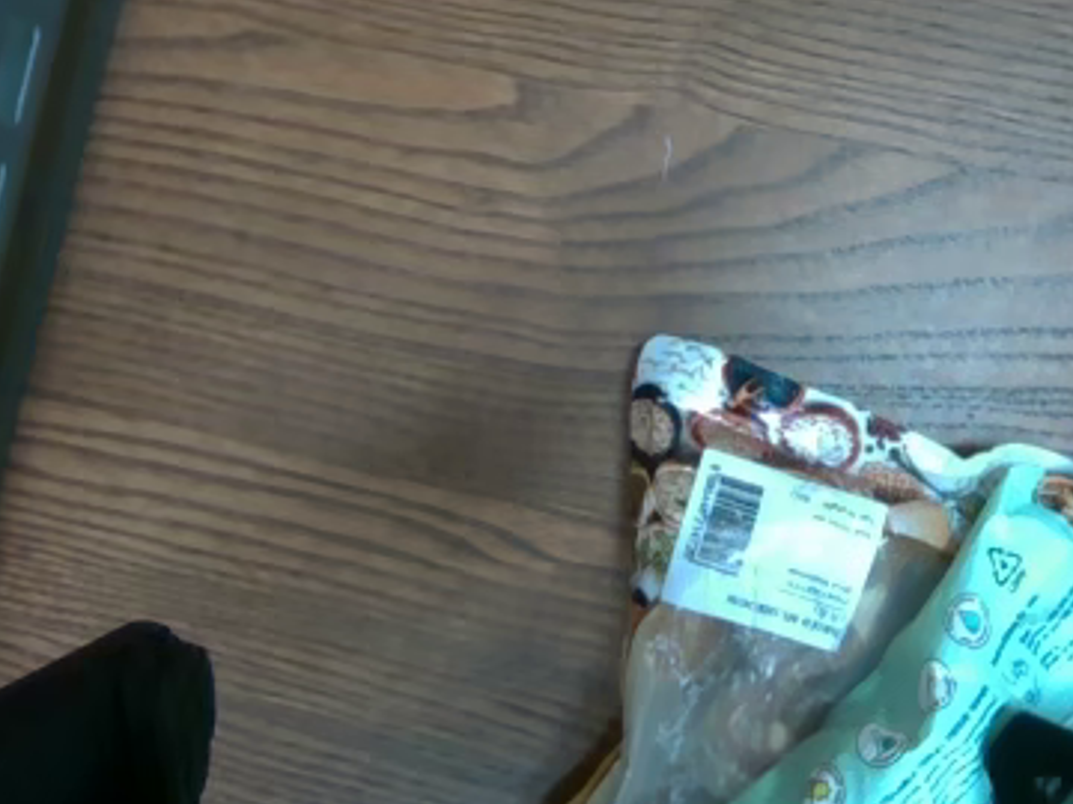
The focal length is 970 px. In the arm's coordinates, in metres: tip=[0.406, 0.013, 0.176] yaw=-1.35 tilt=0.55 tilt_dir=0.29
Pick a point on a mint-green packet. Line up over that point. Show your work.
Mint-green packet: pixel (1029, 638)
Spot straight below the gripper: (680, 528)
Error right in the image ≈ 0.084 m
Error up in the image ≈ -0.024 m
Image right, in the arm's axes = (cos(yaw), sin(yaw)) = (cos(-1.35), sin(-1.35)) = (0.219, -0.976)
Image up, in the arm's axes = (-sin(yaw), cos(yaw)) = (0.976, 0.219)
Move = error right · image right + error up · image up = 0.084 · (0.219, -0.976) + (-0.024) · (0.976, 0.219) = (-0.005, -0.087) m
Goal = tip + move = (0.406, 0.013) + (-0.005, -0.087) = (0.401, -0.074) m
Distance to move = √((-0.005)² + (-0.087)²) = 0.087 m
Already lined up (within 0.02 m)? 0.087 ≥ 0.02, so no
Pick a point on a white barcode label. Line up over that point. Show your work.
White barcode label: pixel (779, 534)
Spot straight below the gripper: (680, 528)
Error right in the image ≈ 0.025 m
Error up in the image ≈ 0.000 m
Image right, in the arm's axes = (cos(yaw), sin(yaw)) = (cos(-1.35), sin(-1.35)) = (0.219, -0.976)
Image up, in the arm's axes = (-sin(yaw), cos(yaw)) = (0.976, 0.219)
Move = error right · image right + error up · image up = 0.025 · (0.219, -0.976) + 0.000 · (0.976, 0.219) = (0.005, -0.024) m
Goal = tip + move = (0.406, 0.013) + (0.005, -0.024) = (0.411, -0.011) m
Distance to move = √(0.005² + (-0.024)²) = 0.025 m
Already lined up (within 0.02 m)? 0.025 ≥ 0.02, so no
